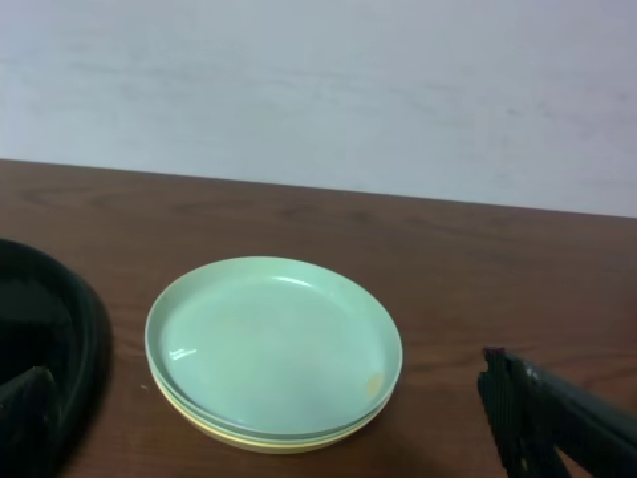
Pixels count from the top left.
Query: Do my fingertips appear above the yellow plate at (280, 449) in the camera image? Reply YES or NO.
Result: YES
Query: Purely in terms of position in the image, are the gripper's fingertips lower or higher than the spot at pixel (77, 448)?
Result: higher
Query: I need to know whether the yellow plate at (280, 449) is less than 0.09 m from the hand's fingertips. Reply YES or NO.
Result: NO
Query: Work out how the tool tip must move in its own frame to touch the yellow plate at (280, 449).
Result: right: 0.013 m, down: 0.147 m, forward: 0.106 m
